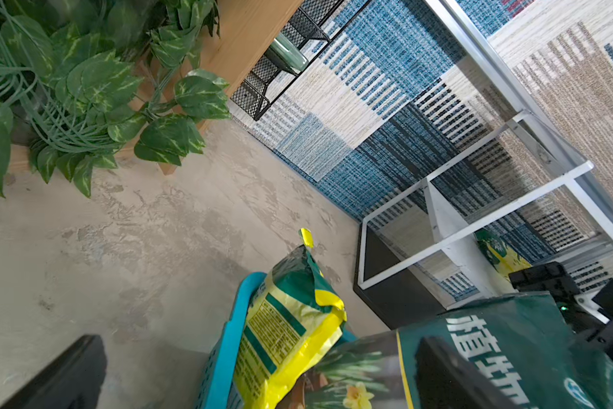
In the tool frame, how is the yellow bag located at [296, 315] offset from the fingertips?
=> Right: 2.5 centimetres, down: 11.9 centimetres and forward: 11.2 centimetres.
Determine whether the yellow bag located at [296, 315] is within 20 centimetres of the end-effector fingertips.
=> Yes.
